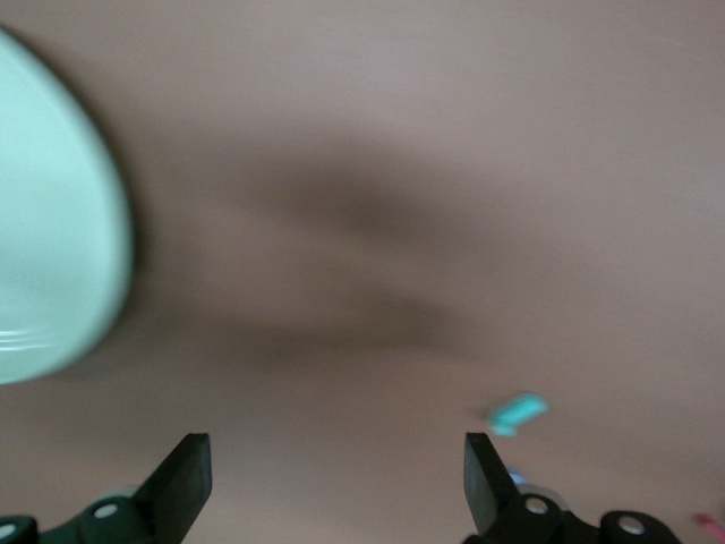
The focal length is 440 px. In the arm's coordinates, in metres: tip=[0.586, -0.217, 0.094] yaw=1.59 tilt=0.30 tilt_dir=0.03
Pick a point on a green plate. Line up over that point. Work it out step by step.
Green plate: pixel (66, 252)
Spot straight below the gripper: (347, 316)
Offset right in the picture: about -0.153 m
Offset up in the picture: about 0.044 m
Picture right, in the arm's axes = (cos(yaw), sin(yaw)) = (cos(1.59), sin(1.59)) = (-0.019, 1.000)
Picture up, in the arm's axes = (-sin(yaw), cos(yaw)) = (-1.000, -0.019)
Move = offset right * picture right + offset up * picture up = -0.153 * (-0.019, 1.000) + 0.044 * (-1.000, -0.019) = (-0.041, -0.154) m
Target = tip + move = (0.586, -0.217) + (-0.041, -0.154) = (0.545, -0.371) m
Length of the move = sqrt((-0.041)^2 + (-0.154)^2) = 0.159 m
Lined up before the move (within 0.02 m)? 0.159 >= 0.02, so no
